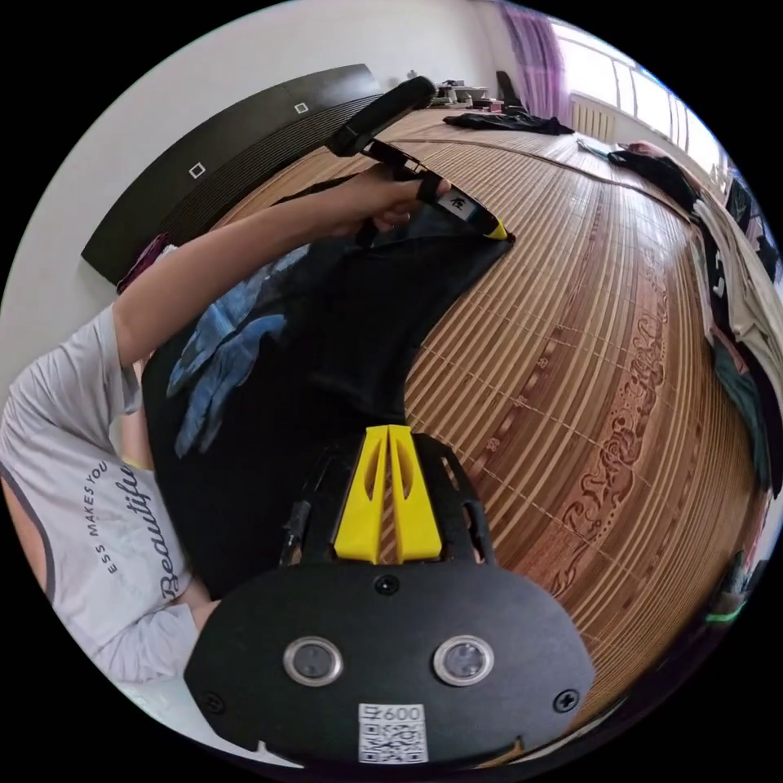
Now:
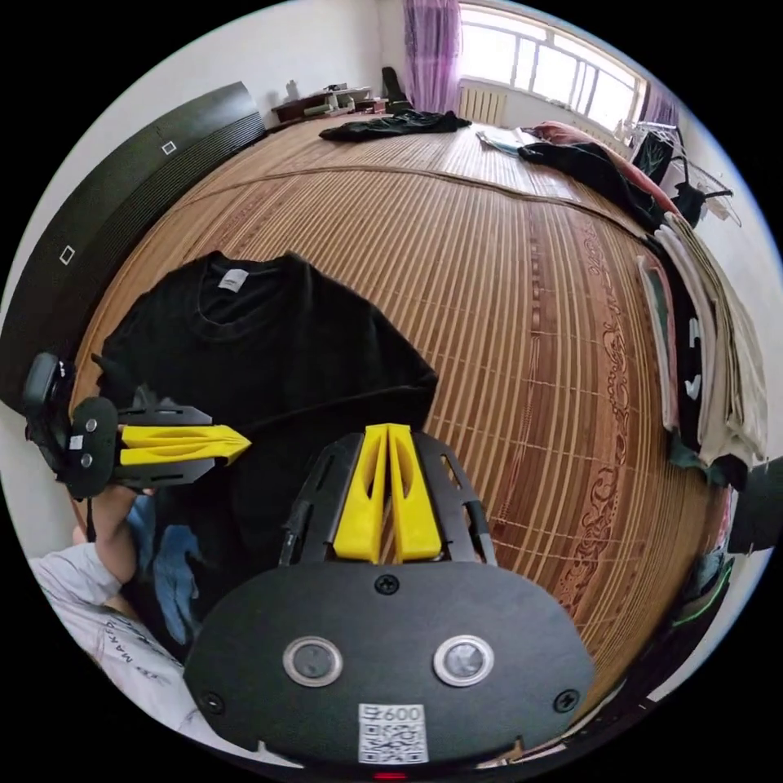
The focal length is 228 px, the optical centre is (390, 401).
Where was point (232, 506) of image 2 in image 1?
[336, 291]
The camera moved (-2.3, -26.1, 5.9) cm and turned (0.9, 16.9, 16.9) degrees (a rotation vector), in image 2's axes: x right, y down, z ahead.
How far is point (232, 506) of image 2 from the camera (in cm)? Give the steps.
In image 1: (336, 291)
Lens distortion: too large to triangulate
Estimated depth ~ 23.6 cm
